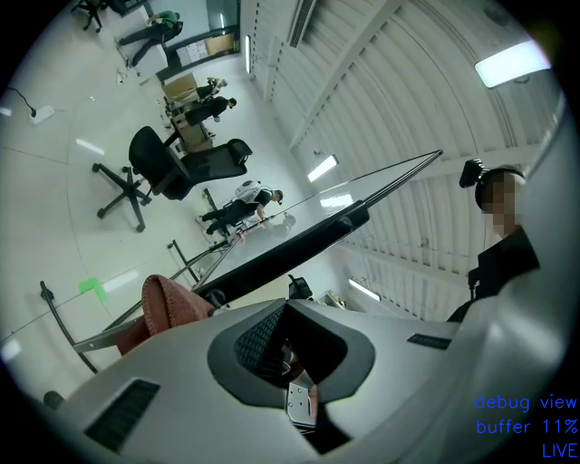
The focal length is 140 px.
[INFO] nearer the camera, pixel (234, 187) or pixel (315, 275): Pixel (234, 187)
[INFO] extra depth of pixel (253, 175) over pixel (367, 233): 0.79 metres
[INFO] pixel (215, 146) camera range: 3.22 metres
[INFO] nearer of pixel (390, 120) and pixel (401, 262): Pixel (390, 120)
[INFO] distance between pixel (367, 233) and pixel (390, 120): 2.18 metres
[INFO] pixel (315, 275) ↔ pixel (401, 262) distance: 2.47 metres
